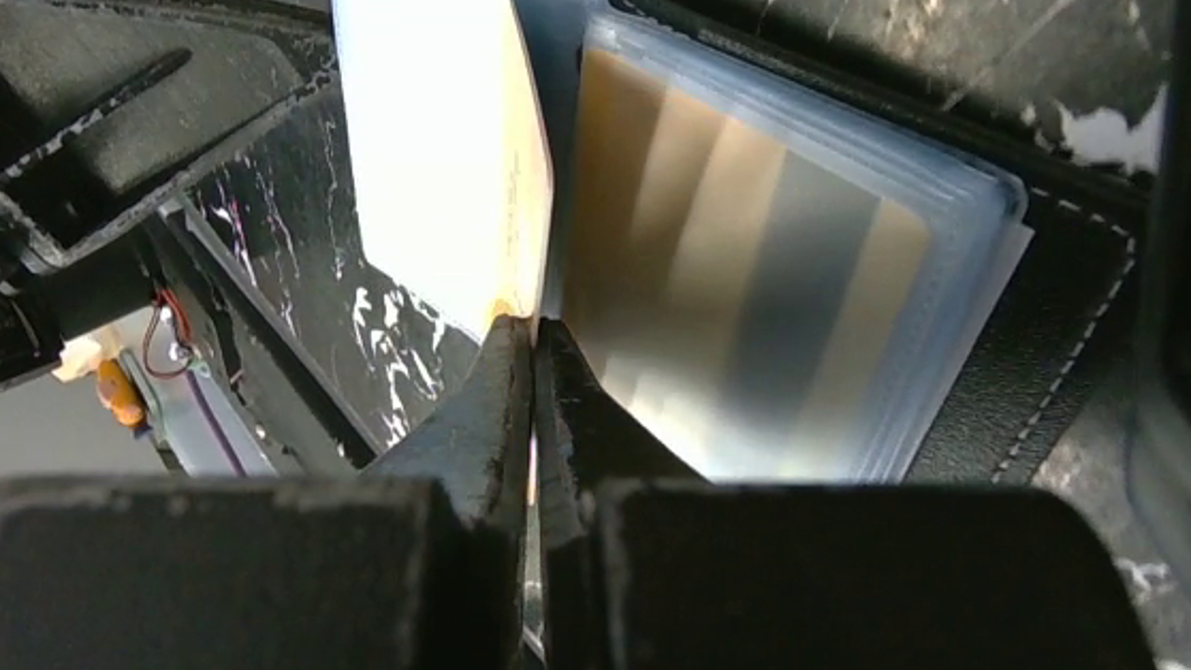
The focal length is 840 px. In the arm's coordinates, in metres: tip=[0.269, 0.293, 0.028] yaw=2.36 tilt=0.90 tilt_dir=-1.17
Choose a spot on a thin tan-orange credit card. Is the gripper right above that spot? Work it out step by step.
Thin tan-orange credit card: at (523, 190)
Going straight down, the gripper lands at: (579, 315)
Gap right in the picture ≈ -0.006 m
Gap up in the picture ≈ 0.027 m
Picture right, in the arm's axes = (cos(yaw), sin(yaw)) = (cos(2.36), sin(2.36)) = (-0.710, 0.704)
Picture up, in the arm's axes = (-sin(yaw), cos(yaw)) = (-0.704, -0.710)
Move = gap right · picture right + gap up · picture up = -0.006 · (-0.710, 0.704) + 0.027 · (-0.704, -0.710) = (-0.015, -0.023) m
Target = tip + move = (0.269, 0.293) + (-0.015, -0.023) = (0.254, 0.270) m
Length of the move = √((-0.015)² + (-0.023)²) = 0.027 m
Lined up (within 0.02 m)? 0.027 ≥ 0.02, so no
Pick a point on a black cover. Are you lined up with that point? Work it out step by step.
Black cover: at (1072, 329)
Going straight down, the gripper lands at: (579, 315)
Gap right in the picture ≈ 0.072 m
Gap up in the picture ≈ 0.036 m
Picture right, in the arm's axes = (cos(yaw), sin(yaw)) = (cos(2.36), sin(2.36)) = (-0.710, 0.704)
Picture up, in the arm's axes = (-sin(yaw), cos(yaw)) = (-0.704, -0.710)
Move = gap right · picture right + gap up · picture up = 0.072 · (-0.710, 0.704) + 0.036 · (-0.704, -0.710) = (-0.076, 0.025) m
Target = tip + move = (0.269, 0.293) + (-0.076, 0.025) = (0.193, 0.318) m
Length of the move = √((-0.076)² + 0.025²) = 0.080 m
Lined up (within 0.02 m)? 0.080 ≥ 0.02, so no
